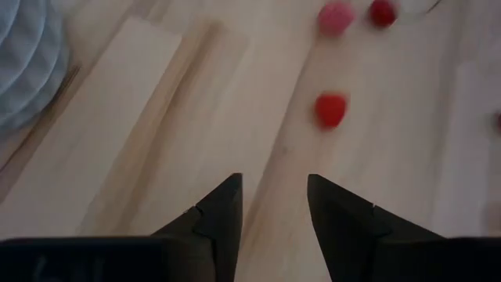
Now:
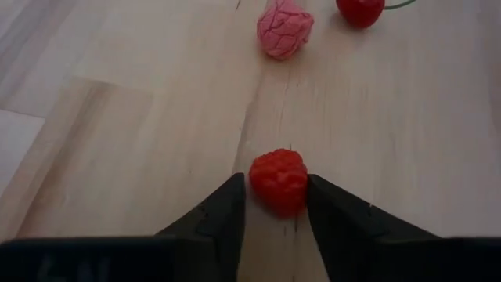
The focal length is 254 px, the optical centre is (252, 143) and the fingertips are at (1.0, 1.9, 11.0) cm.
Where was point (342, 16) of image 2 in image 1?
[371, 18]
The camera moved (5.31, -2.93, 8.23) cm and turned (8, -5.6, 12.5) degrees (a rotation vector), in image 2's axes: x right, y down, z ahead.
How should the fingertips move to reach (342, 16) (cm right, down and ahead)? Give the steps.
In image 1: (371, 18)
Lens distortion: small
With the camera's turn undone = (371, 18) rotated by (-8, 5.6, -12.5) degrees = (368, 30)
Shift in x = 368 − 342 = 26 px
Pixels from centre = 368 − 252 = 116 px
Depth = (focal length × move right − pixels from centre × move ahead) / shift = (254 × 5.31 − 116 × 8.23) / 26 = (1348.74 − 954.68) / 26 = 394.06 / 26 = 15.2 cm
Right of the camera ≈ 5.5 cm
Down from the camera ≈ -7.7 cm
Offset = (right, down, depth) − fingertips = (5.5, -7.7, 15.2) − (1.0, 1.9, 11.0) = (4.5, -9.6, 4.2) cm
Is that point where the fingertips would close? no
